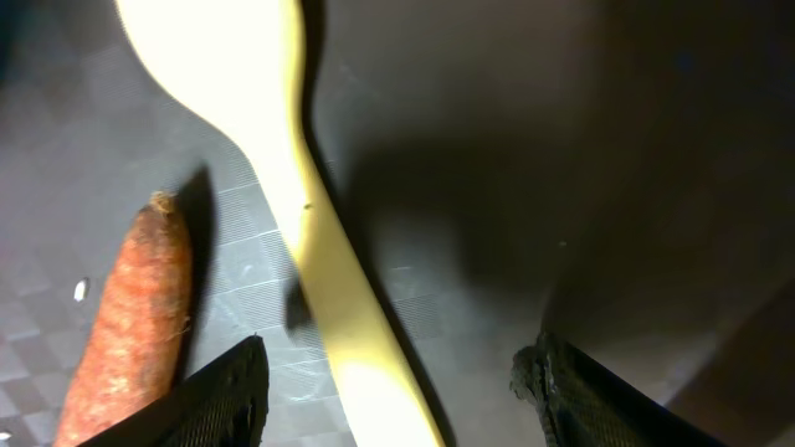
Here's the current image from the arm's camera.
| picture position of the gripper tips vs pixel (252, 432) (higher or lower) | Higher |
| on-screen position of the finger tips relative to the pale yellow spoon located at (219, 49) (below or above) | Below |
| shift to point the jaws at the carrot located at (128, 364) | Left 2.4 inches / up 0.1 inches |
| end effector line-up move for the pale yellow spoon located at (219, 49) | Left 1.5 inches / up 2.7 inches |
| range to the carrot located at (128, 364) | 3.7 inches |
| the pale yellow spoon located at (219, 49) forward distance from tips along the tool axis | 0.8 inches |
